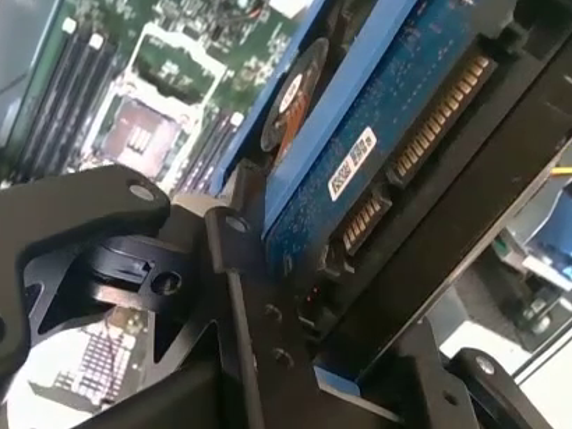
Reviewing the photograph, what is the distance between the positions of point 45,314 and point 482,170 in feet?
0.256

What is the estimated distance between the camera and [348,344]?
10.9cm

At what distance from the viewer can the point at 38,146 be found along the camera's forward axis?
1.516 feet

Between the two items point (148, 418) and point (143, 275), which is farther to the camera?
point (143, 275)

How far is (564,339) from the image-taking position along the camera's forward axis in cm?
37.9

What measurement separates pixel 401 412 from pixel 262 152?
9.7 cm

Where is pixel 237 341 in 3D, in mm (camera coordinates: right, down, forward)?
(-7, 19, 82)

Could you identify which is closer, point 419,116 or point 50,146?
point 419,116

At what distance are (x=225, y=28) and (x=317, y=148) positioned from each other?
12.81 inches

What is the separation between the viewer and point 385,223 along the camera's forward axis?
4.00 inches

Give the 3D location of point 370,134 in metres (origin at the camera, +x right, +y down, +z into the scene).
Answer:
(0.017, -0.016, 0.109)

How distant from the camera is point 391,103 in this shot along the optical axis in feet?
0.351

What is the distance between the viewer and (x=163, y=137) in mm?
458

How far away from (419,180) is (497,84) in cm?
2.0

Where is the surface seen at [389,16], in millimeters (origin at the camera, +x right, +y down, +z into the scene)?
(22, -42, 117)

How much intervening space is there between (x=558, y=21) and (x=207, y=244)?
0.232 feet

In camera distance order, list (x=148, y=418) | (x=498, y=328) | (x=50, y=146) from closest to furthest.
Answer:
1. (x=148, y=418)
2. (x=498, y=328)
3. (x=50, y=146)

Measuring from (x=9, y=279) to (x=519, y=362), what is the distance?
0.389 meters

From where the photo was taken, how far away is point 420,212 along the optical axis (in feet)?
0.321

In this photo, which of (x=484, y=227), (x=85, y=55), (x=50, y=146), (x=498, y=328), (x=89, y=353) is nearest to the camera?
(x=484, y=227)

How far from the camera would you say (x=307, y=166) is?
127 mm

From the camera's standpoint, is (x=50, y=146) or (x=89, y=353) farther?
(x=89, y=353)

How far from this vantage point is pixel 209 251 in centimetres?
10.4
